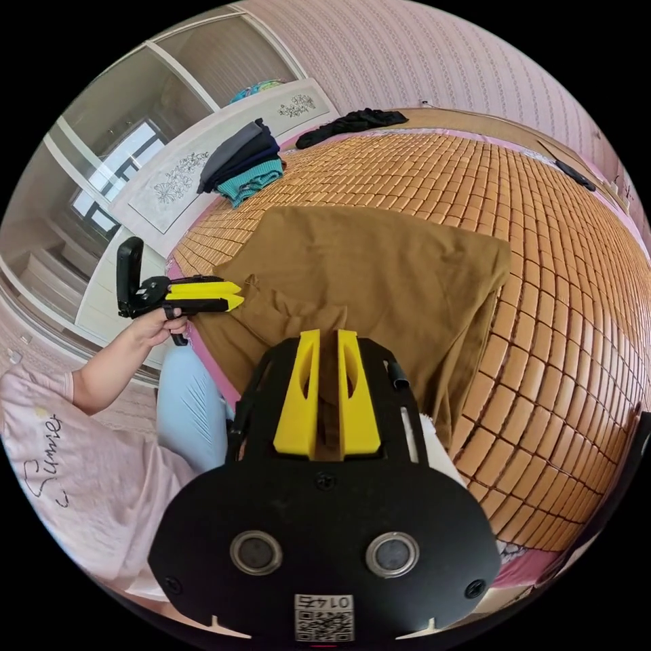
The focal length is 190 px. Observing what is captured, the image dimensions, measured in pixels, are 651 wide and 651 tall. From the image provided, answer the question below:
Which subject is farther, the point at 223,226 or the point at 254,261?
the point at 223,226

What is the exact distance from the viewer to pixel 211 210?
75.6 cm

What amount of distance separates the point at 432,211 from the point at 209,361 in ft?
1.39

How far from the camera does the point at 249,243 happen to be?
0.32 metres

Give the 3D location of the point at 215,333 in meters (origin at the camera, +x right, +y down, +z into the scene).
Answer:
(-0.161, 0.003, 0.249)

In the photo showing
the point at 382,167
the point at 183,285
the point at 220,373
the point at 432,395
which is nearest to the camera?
the point at 432,395

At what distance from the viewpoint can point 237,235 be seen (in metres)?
0.41

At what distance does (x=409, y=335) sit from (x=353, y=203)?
27.2 centimetres

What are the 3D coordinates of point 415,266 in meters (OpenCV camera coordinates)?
(0.087, -0.063, 0.170)

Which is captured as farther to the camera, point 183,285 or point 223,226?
point 223,226

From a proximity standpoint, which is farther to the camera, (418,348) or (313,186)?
(313,186)

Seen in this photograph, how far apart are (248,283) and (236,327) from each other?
72 millimetres

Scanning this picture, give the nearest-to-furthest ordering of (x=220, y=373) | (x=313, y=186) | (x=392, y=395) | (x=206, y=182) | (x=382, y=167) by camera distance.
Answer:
1. (x=392, y=395)
2. (x=220, y=373)
3. (x=382, y=167)
4. (x=313, y=186)
5. (x=206, y=182)

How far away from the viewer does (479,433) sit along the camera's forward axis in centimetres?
10.6

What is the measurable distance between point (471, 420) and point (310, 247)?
26.3 centimetres

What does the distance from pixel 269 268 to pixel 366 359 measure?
0.23m

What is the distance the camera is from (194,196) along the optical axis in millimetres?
759

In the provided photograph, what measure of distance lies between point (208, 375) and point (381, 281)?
410 millimetres

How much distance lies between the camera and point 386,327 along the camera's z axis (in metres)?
0.16

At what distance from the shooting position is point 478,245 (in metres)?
0.15

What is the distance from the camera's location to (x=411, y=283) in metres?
0.17

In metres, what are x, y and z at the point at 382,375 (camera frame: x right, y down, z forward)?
(0.026, 0.020, 0.083)

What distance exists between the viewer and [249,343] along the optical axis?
0.22m
